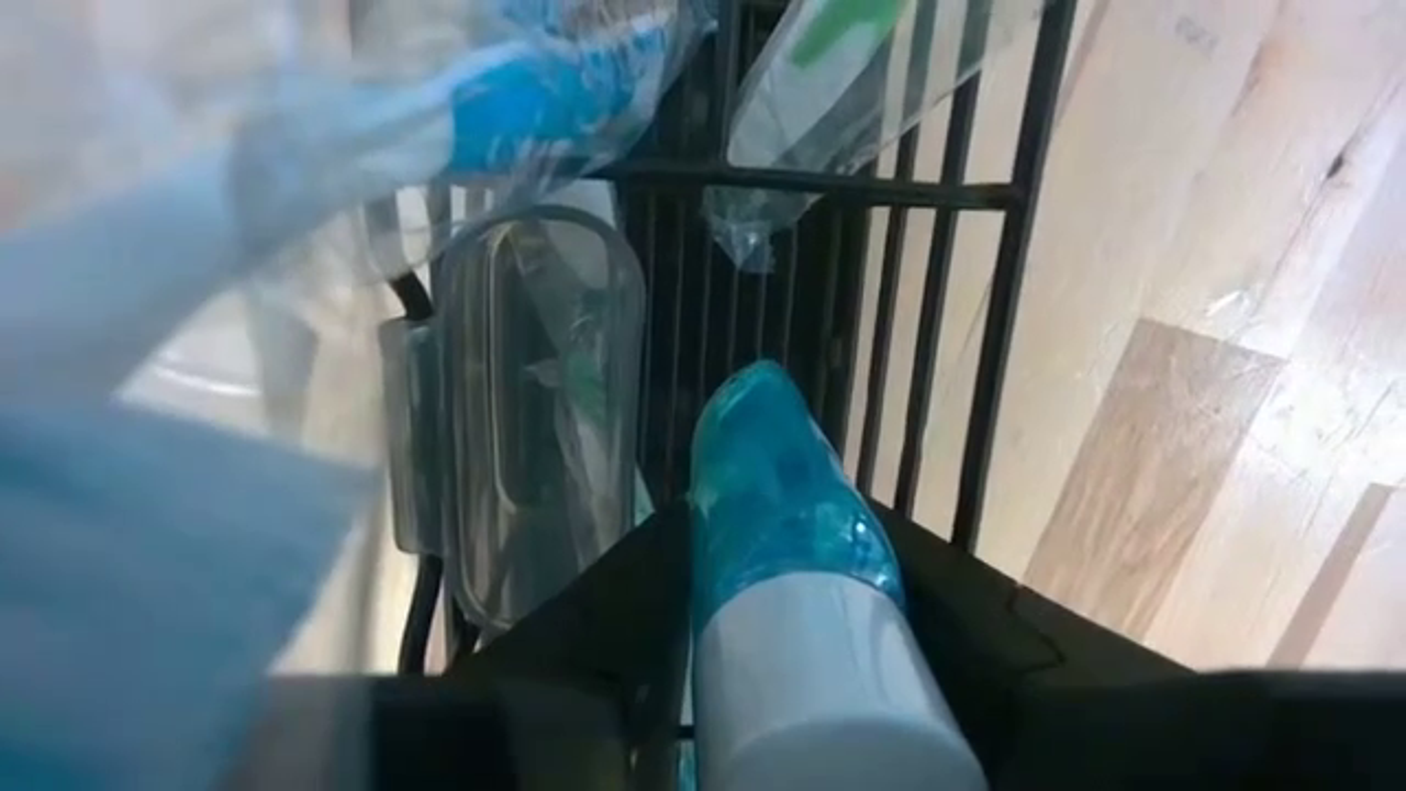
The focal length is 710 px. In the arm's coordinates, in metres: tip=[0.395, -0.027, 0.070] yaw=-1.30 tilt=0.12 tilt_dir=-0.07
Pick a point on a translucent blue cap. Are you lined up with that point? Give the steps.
Translucent blue cap: at (785, 510)
Spot straight below the gripper: (773, 526)
Error right in the picture ≈ -0.003 m
Error up in the picture ≈ 0.013 m
Picture right, in the arm's axes = (cos(yaw), sin(yaw)) = (cos(-1.30), sin(-1.30)) = (0.267, -0.964)
Picture up, in the arm's axes = (-sin(yaw), cos(yaw)) = (0.964, 0.267)
Move = error right · picture right + error up · picture up = -0.003 · (0.267, -0.964) + 0.013 · (0.964, 0.267) = (0.012, 0.006) m
New position = tip + move = (0.395, -0.027) + (0.012, 0.006) = (0.407, -0.021) m
Distance to move = √(0.012² + 0.006²) = 0.013 m
Lined up (within 0.02 m)? 0.013 < 0.02, so yes
